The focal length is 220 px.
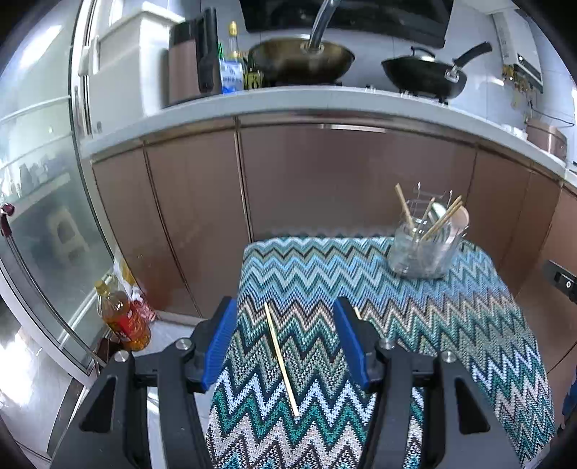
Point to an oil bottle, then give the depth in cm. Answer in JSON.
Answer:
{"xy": [123, 318], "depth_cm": 63.4}

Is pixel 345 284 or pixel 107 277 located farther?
pixel 107 277

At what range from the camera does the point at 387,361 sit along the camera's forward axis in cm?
6.7

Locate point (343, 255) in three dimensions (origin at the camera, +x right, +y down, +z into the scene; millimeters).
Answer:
(126, 27, 469)

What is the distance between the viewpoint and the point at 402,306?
0.34 m

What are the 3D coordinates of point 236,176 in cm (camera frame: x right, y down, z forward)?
(-11.0, -14.7, 47.2)

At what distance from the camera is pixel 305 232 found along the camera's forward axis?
53.8 centimetres

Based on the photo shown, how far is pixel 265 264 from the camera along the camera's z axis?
1.470 feet

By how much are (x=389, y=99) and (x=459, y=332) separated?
44.7cm

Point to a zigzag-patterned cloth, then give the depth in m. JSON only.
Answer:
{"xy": [451, 325], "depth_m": 0.283}

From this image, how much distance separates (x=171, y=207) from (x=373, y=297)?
52.7cm

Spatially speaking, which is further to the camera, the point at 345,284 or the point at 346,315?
the point at 345,284

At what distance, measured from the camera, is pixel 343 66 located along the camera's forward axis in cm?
49.8

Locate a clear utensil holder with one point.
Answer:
(422, 253)

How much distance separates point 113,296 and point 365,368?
2.990 ft

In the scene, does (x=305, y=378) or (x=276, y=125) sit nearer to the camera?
(x=305, y=378)

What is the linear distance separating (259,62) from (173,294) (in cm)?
84.3

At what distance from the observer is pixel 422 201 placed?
1.483 feet

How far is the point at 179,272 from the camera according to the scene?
0.67m

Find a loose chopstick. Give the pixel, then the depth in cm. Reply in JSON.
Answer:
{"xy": [281, 359], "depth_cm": 27.5}

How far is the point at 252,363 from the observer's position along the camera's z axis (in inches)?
10.78
